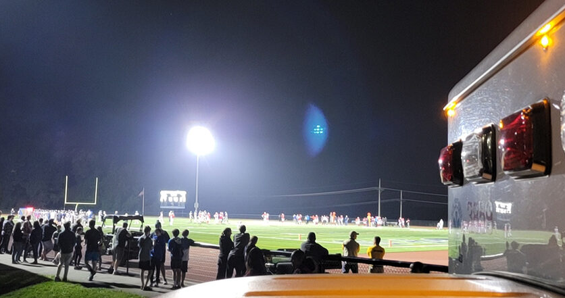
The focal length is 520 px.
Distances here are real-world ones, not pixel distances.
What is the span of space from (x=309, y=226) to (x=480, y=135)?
58.4m

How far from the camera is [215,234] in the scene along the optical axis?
127 ft

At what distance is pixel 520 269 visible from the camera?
2477 millimetres

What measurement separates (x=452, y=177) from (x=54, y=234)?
1857cm

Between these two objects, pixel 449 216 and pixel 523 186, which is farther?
pixel 449 216

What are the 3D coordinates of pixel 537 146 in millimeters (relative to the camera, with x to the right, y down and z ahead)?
(1073, -9, 2214)

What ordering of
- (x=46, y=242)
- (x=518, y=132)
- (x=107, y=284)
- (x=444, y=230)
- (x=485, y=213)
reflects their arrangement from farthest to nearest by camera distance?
1. (x=444, y=230)
2. (x=46, y=242)
3. (x=107, y=284)
4. (x=485, y=213)
5. (x=518, y=132)

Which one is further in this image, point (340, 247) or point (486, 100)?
point (340, 247)

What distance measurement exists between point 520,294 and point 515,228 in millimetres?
602

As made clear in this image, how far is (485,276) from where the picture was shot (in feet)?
9.55

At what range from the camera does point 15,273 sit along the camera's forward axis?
16921mm

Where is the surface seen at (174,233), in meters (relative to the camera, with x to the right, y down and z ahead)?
(-3.10, 2.41, 14.76)

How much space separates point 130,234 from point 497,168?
16706 millimetres

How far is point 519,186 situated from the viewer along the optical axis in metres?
2.51

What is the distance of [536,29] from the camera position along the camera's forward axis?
2.40 m

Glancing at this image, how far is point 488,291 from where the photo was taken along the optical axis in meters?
2.07

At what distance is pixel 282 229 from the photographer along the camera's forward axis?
5082 cm

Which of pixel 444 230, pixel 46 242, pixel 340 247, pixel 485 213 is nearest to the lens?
pixel 485 213

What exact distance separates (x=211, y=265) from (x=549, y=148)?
2070 cm

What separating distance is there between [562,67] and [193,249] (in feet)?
90.2

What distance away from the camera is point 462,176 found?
3.49 meters

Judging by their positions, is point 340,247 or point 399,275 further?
point 340,247

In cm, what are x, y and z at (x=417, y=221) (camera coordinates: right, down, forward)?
(1965, 1054, 7649)
